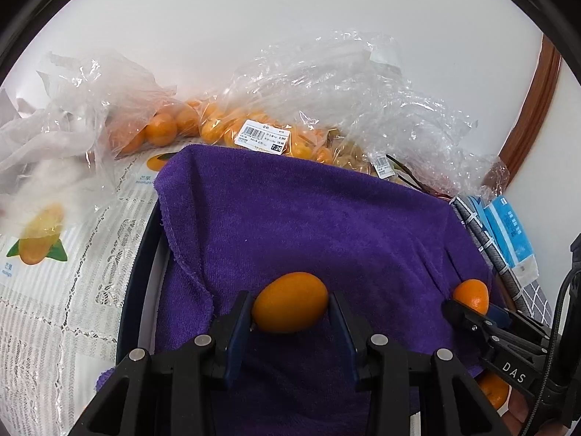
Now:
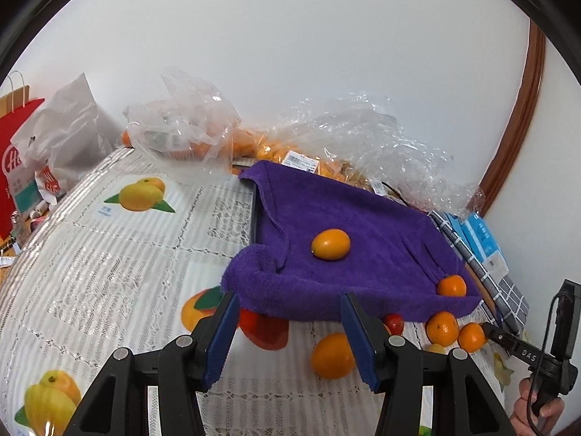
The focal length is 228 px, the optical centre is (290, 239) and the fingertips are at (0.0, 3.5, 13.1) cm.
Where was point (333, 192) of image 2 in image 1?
[311, 181]
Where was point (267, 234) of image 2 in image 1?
[175, 300]
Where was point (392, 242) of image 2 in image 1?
[403, 258]
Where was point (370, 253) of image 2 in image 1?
[368, 290]
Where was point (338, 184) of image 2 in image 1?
[319, 169]
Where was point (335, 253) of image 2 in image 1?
[296, 320]
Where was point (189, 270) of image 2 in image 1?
[78, 368]
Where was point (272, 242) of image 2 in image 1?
[181, 316]
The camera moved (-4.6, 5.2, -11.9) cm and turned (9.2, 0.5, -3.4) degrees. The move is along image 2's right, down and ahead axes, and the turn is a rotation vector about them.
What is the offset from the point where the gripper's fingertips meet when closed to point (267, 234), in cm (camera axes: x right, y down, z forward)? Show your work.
In image 1: (175, 300)
Lens distortion: too large to triangulate
Depth by eye ~ 22.5 cm
Right of the camera = (x - centre x) * depth / focal length = (267 - 290) * 22.5 / 228 = -2.3 cm
Down from the camera = (y - centre y) * depth / focal length = (234 - 239) * 22.5 / 228 = -0.5 cm
Offset = (right, down, depth) - fingertips = (-2.3, -0.5, 22.5) - (0.0, 3.5, 13.1) = (-2.3, -4.0, 9.4) cm
If I closed now, would that point be between the fingertips? no
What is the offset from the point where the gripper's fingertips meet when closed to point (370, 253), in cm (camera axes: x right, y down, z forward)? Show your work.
In image 1: (368, 290)
Lens distortion: small
Without the rotation = (368, 290) rotated by (-9.2, -0.5, 3.4) degrees = (365, 335)
Parallax in y = 335 - 253 = 82 px
Pixels from centre = 335 - 239 = 96 px
Depth = (focal length * move down - pixels from centre * move ahead) / parallax = (228 * 5.2 - 96 * (-11.9)) / 82 = (1185.6 - (-1142.4)) / 82 = 2328 / 82 = 28.4 cm
Right of the camera ~ 10.5 cm
Down from the camera ~ 1.8 cm
Offset = (right, down, depth) - fingertips = (10.5, 1.8, 28.4) - (0.0, 3.5, 13.1) = (10.5, -1.7, 15.3) cm
If I closed now, would that point be between the fingertips? no
